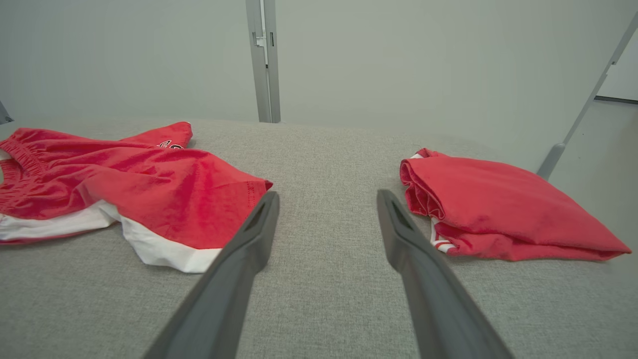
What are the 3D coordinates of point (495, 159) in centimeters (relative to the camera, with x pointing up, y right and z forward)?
(3.1, 29.8, 40.5)

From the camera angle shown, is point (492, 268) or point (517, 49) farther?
point (517, 49)

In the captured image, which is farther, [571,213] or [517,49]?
[517,49]

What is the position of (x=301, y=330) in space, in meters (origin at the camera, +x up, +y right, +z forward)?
(-0.112, -0.011, 0.179)

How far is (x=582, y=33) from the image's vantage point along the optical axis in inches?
24.00

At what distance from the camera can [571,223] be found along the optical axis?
0.800 feet

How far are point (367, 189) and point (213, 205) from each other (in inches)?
6.94

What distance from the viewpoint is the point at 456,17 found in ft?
2.056

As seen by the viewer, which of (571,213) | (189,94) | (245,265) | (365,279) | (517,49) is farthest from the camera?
(189,94)

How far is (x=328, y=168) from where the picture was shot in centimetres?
33.9

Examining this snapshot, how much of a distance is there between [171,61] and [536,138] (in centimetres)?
119.1

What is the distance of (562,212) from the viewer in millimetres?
252

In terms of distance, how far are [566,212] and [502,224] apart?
3.80 inches

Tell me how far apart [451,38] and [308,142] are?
0.557 metres

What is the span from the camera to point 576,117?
2.414 ft

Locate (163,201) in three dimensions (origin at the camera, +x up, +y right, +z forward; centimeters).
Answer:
(-2.1, -13.8, 22.0)

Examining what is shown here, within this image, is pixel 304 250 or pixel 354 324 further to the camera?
pixel 304 250

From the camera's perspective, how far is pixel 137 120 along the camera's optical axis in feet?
1.560

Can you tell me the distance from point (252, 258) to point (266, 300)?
13.5cm

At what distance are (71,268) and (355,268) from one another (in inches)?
9.81

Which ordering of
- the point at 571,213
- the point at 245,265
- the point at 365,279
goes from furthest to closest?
the point at 571,213, the point at 365,279, the point at 245,265

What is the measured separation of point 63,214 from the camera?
0.235 meters

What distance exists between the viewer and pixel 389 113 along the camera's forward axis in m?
0.787
